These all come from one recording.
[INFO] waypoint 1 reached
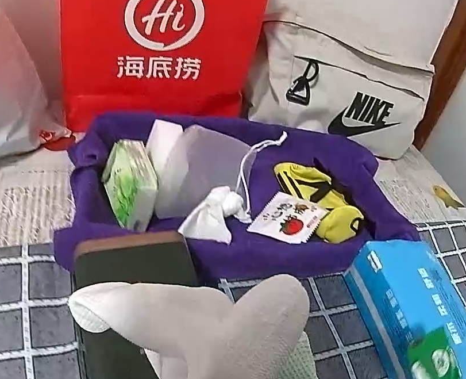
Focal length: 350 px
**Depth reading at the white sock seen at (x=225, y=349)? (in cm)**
Somewhere near 8 cm.

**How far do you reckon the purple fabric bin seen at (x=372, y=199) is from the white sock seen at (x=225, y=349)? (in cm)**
My estimate is 37 cm.

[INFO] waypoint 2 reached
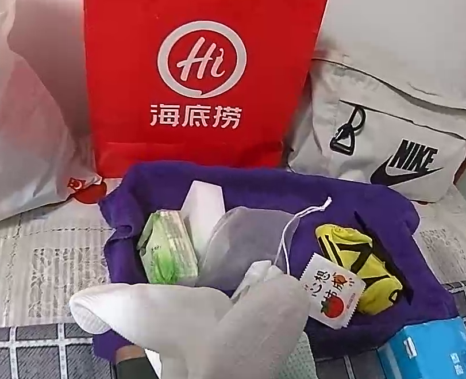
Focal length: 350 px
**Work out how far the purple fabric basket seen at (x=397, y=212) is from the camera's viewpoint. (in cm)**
Roughly 42 cm.

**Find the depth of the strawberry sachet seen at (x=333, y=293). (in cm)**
31 cm.

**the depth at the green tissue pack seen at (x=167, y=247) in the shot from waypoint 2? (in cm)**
Looks like 28 cm.

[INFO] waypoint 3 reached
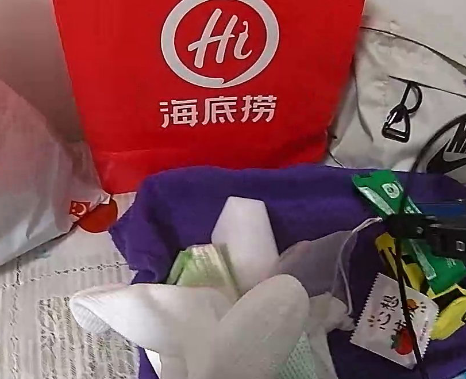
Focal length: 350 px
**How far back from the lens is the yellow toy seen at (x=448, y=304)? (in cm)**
That's 25 cm.

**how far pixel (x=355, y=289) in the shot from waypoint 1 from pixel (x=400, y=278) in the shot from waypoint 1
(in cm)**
They're about 5 cm apart.

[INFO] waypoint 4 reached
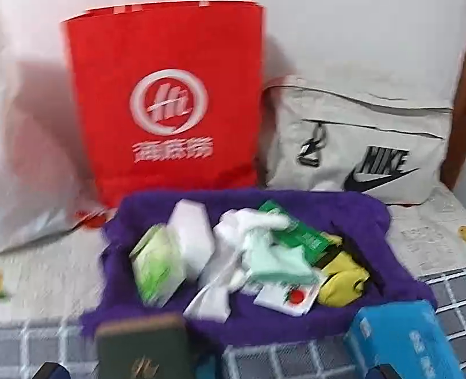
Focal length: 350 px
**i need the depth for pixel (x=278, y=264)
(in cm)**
Close to 36 cm.

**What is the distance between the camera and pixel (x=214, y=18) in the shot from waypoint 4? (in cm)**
About 37 cm from the camera.

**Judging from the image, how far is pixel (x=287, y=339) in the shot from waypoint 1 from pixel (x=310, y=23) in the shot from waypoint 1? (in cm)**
Estimated: 45 cm.

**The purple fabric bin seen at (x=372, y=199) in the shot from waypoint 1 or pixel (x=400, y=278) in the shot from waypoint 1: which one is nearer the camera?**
Pixel (x=400, y=278) in the shot from waypoint 1, by the look of it.

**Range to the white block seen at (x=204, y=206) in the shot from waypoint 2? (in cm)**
I'd estimate 32 cm.

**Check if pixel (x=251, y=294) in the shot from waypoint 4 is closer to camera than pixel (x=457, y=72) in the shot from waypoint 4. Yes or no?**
yes

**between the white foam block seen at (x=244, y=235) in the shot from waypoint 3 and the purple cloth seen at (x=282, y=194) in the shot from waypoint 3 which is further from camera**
The purple cloth is farther.

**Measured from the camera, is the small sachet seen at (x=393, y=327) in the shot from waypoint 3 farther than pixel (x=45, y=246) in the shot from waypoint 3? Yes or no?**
no

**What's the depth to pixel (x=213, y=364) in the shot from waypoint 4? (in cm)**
Roughly 30 cm.

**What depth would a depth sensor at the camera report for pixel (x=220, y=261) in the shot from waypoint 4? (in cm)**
Depth: 37 cm.

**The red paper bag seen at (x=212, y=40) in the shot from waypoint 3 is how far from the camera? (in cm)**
24 cm, roughly.

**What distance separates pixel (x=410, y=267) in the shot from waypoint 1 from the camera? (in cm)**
Maybe 28 cm.

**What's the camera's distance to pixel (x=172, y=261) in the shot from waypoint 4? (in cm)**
Roughly 34 cm.

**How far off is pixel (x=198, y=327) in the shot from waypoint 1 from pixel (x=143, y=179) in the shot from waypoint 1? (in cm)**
Straight line: 21 cm.

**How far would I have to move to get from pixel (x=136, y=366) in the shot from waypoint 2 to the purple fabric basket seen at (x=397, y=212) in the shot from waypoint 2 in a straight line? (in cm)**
36 cm or so.

